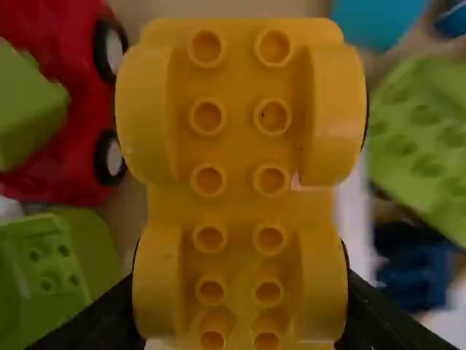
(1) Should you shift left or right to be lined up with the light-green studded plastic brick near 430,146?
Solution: right
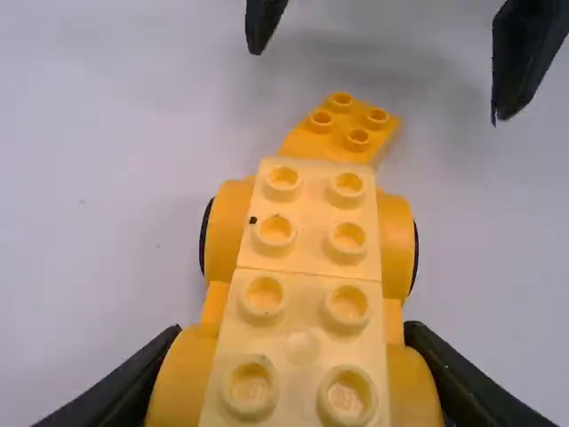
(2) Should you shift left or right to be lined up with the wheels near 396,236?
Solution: right
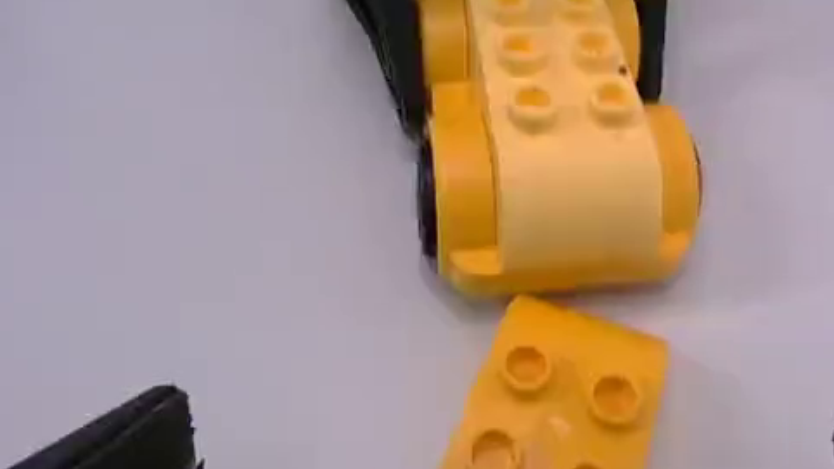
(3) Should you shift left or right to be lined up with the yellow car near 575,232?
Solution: right
